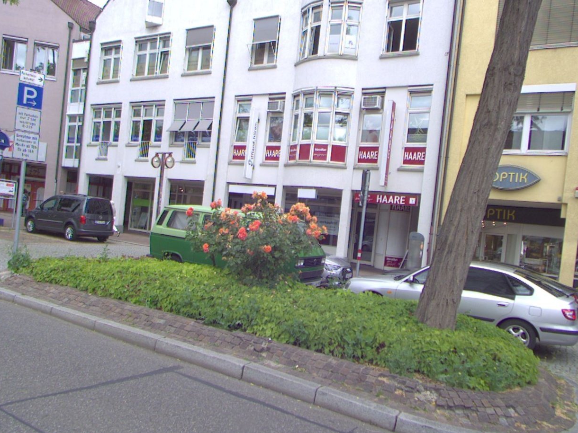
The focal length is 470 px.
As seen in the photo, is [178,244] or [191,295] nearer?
[191,295]

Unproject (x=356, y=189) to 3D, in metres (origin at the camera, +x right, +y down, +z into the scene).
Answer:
(2.68, -1.04, 18.48)

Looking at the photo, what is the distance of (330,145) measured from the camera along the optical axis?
742 inches

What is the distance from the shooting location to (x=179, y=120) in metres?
23.6

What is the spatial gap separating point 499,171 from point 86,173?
25.6 metres

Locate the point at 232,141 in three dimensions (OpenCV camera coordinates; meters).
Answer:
(-2.61, -3.33, 21.85)

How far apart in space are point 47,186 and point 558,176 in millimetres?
28257

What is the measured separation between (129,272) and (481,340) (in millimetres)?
5365

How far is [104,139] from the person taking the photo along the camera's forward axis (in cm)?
2826

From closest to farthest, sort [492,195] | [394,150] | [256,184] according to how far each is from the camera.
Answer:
[492,195], [394,150], [256,184]

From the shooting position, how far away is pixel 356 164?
61.3 ft

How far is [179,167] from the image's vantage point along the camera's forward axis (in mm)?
23302

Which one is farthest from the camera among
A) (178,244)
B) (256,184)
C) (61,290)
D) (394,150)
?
(256,184)

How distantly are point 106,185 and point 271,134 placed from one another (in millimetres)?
17267

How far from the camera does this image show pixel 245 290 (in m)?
6.56

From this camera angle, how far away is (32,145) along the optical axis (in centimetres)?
868

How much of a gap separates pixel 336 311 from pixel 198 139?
722 inches

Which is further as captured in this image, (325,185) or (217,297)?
(325,185)

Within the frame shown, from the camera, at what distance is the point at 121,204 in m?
25.3

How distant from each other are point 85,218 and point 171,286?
1324 centimetres

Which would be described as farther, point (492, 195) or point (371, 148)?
point (371, 148)

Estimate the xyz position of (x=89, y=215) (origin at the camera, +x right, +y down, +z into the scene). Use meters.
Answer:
(-7.98, -0.03, 18.63)

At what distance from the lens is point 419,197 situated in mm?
18147
